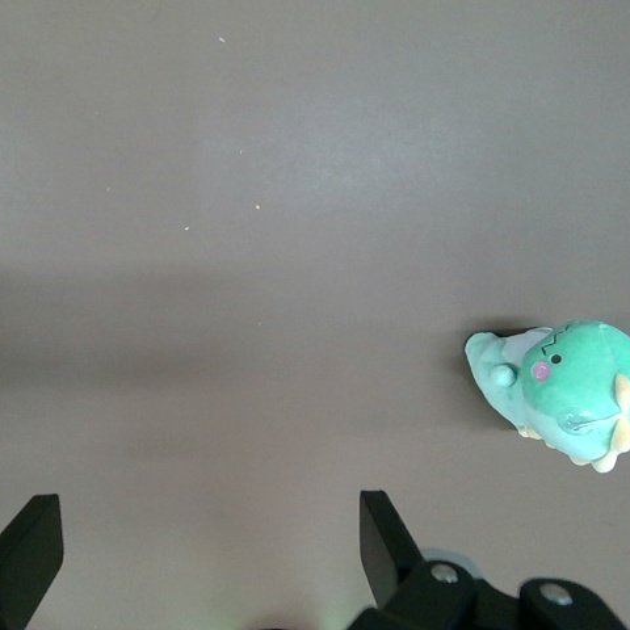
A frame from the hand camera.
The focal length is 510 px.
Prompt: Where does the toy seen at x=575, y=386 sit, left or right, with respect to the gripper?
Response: Right

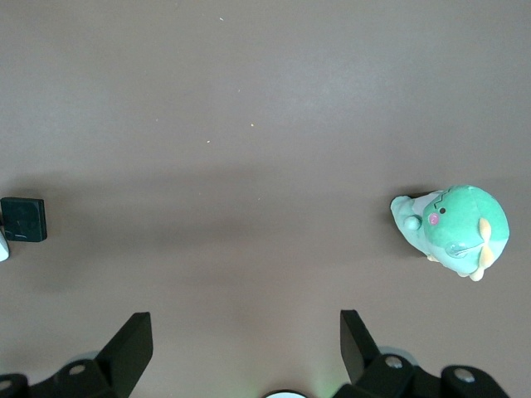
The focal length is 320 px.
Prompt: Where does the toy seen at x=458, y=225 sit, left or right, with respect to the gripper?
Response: Right

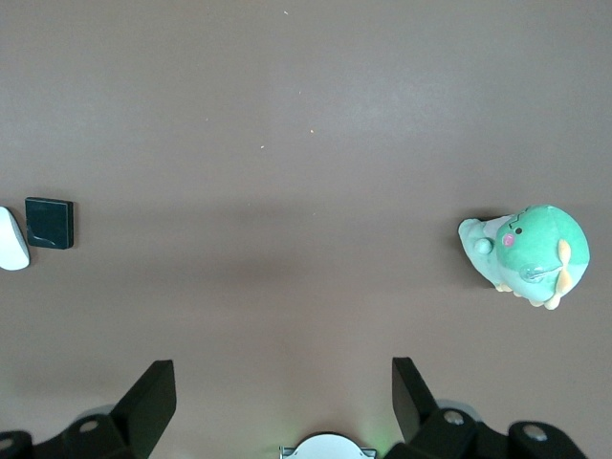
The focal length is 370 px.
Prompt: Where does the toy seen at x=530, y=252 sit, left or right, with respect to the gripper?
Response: Right

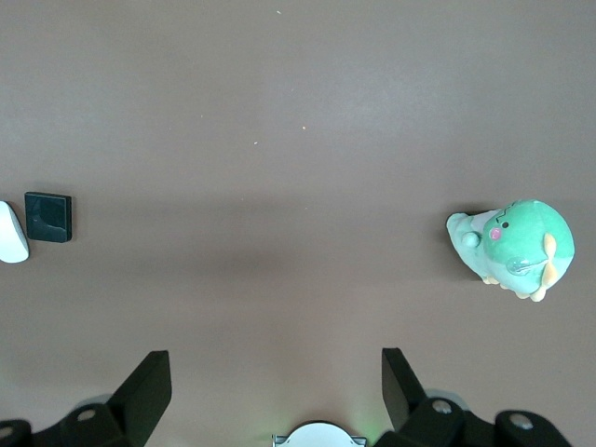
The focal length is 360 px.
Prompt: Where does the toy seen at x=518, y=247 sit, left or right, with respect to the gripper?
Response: Right

